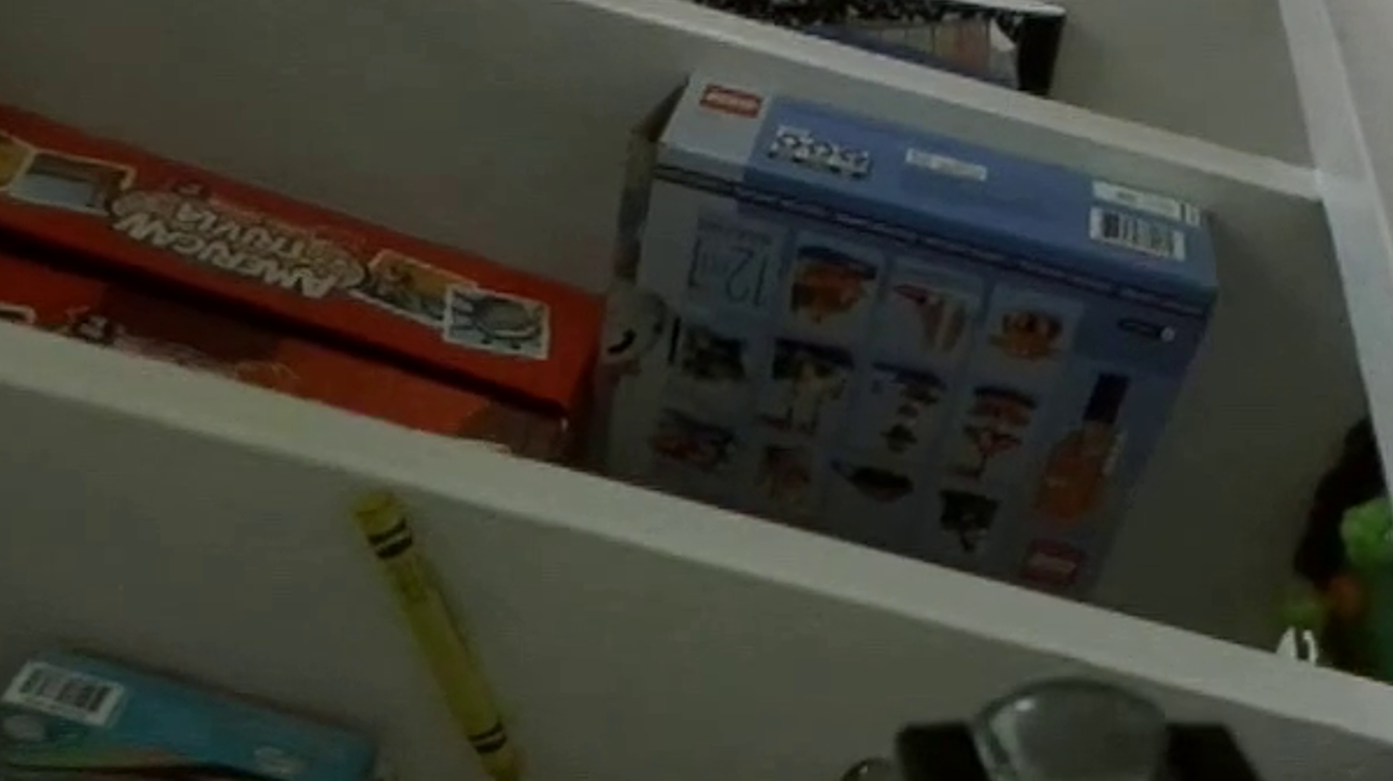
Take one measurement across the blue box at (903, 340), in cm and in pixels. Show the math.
Actual size ≈ 19.5 cm
Endpoints: (620, 267), (1172, 409)
Apparent size = sqrt((1172 - 620)^2 + (409 - 267)^2) = 570 px
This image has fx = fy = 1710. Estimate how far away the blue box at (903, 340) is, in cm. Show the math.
Distance from the camera = focal length * actual size / apparent size = 1710 * 19.5 / 570 = 58.5 cm
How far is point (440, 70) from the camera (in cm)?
61.5
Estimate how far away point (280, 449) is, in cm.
37.5
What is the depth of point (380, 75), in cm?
61.9
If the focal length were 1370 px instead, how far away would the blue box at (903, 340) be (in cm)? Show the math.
Distance from the camera = focal length * actual size / apparent size = 1370 * 19.5 / 570 = 46.9 cm
